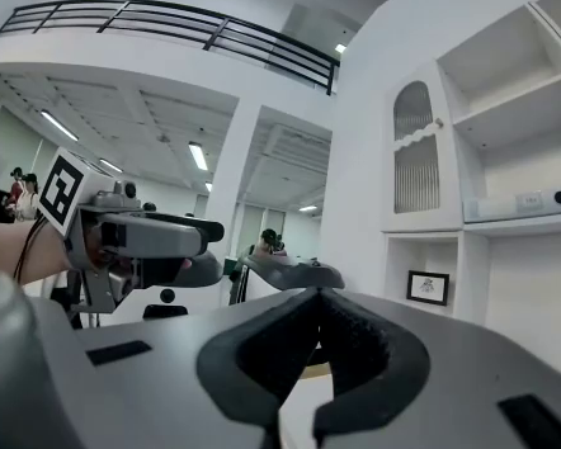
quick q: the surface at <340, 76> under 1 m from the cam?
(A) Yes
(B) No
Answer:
B
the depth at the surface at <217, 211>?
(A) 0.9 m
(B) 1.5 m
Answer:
B
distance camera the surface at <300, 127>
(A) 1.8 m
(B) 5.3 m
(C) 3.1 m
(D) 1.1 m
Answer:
A
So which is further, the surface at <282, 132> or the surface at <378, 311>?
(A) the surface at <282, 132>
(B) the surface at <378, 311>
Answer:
A
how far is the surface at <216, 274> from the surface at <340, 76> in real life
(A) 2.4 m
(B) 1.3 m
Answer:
A
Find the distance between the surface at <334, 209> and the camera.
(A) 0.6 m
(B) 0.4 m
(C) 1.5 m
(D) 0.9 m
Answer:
C
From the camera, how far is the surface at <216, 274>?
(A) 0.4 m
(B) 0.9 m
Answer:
B
